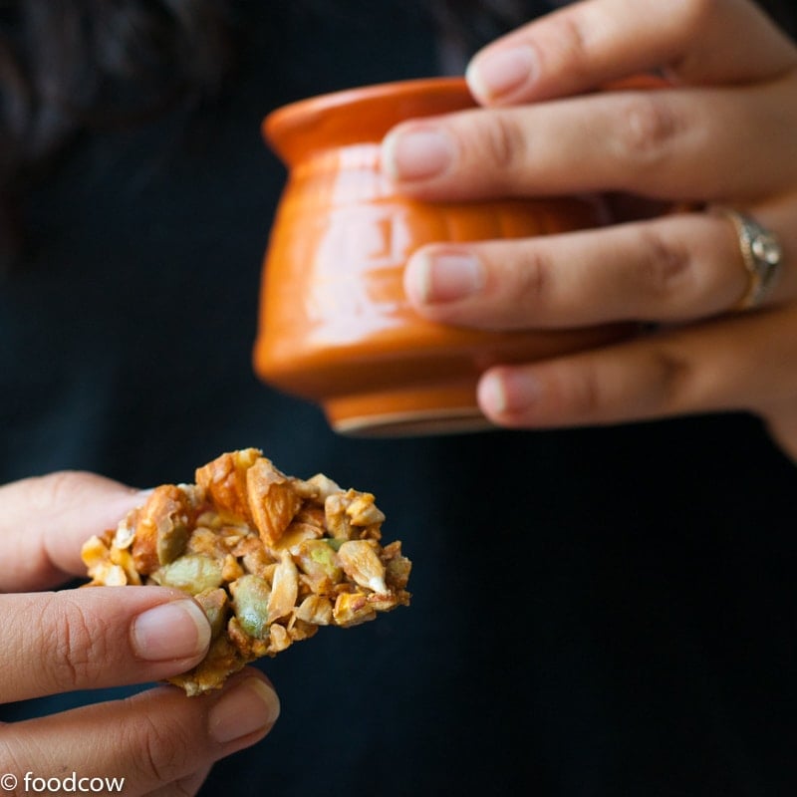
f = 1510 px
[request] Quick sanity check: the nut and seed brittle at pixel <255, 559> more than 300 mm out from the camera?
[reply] no
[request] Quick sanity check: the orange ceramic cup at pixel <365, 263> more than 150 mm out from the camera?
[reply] yes
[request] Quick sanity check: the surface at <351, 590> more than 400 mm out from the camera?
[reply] no
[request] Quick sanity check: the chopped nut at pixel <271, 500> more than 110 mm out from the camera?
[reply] yes
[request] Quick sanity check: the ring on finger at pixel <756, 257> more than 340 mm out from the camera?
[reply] no
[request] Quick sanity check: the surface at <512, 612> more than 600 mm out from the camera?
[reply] no
